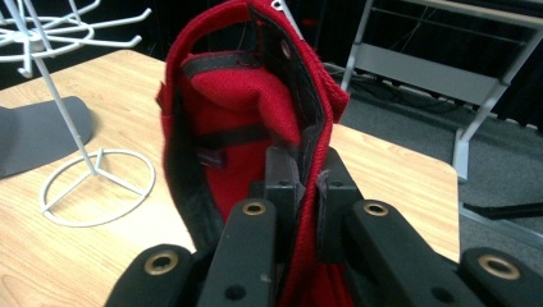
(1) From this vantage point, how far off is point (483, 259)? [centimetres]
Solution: Roughly 5.5 cm from the viewpoint.
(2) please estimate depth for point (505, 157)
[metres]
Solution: Roughly 1.584 m from the viewpoint.
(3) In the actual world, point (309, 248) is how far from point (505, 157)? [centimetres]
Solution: Best guess: 200.8 cm.
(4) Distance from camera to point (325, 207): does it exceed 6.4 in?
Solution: no
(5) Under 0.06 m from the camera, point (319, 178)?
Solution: no
